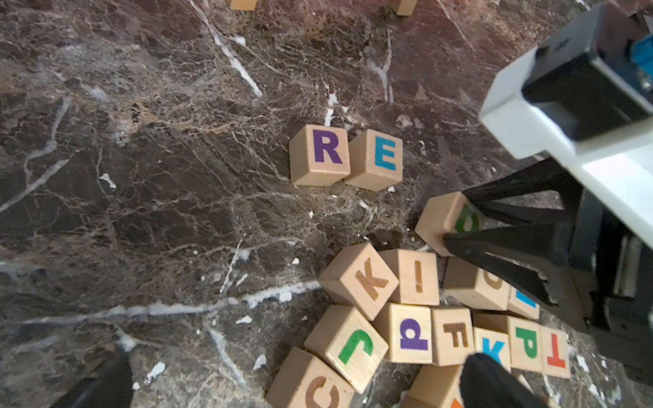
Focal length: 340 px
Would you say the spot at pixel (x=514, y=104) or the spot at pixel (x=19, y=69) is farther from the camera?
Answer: spot at pixel (x=19, y=69)
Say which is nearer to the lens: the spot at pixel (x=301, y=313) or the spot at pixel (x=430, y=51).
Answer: spot at pixel (x=301, y=313)
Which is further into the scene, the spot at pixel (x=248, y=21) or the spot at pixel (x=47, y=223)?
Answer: spot at pixel (x=248, y=21)
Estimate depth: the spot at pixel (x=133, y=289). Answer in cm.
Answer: 17.0
